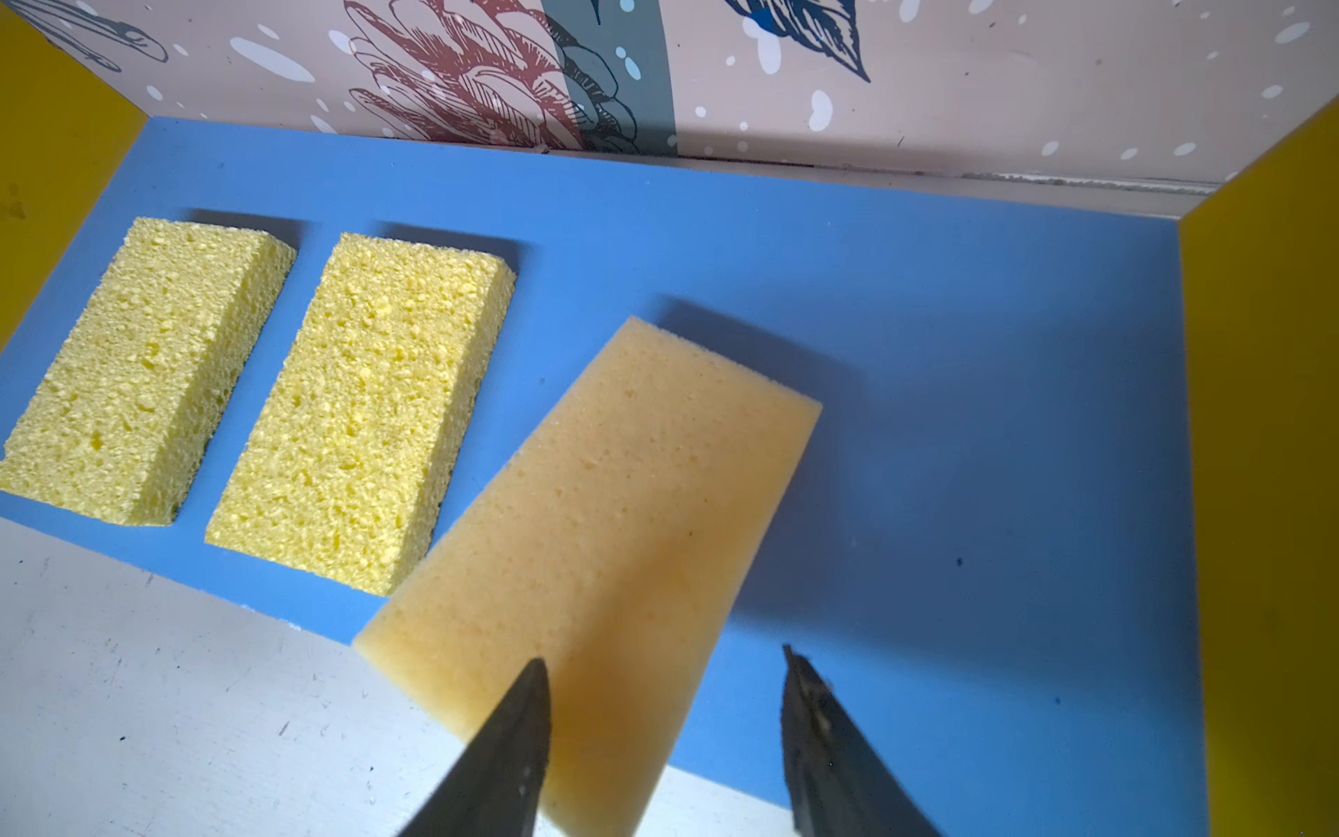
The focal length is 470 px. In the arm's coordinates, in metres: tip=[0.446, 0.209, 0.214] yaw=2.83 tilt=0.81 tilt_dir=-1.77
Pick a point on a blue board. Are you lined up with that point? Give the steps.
Blue board: pixel (973, 570)
Going straight down, the gripper lands at: (671, 677)
Error right in the image ≈ 0.086 m
Error up in the image ≈ 0.023 m
Image right, in the arm's axes = (cos(yaw), sin(yaw)) = (cos(2.83), sin(2.83)) = (-0.952, 0.307)
Image up, in the arm's axes = (-sin(yaw), cos(yaw)) = (-0.307, -0.952)
Move = error right · image right + error up · image up = 0.086 · (-0.952, 0.307) + 0.023 · (-0.307, -0.952) = (-0.089, 0.005) m
Goal = tip + move = (0.446, 0.209) + (-0.089, 0.005) = (0.357, 0.214) m
Length of the move = √((-0.089)² + 0.005²) = 0.089 m
Lined up (within 0.02 m)? 0.089 ≥ 0.02, so no
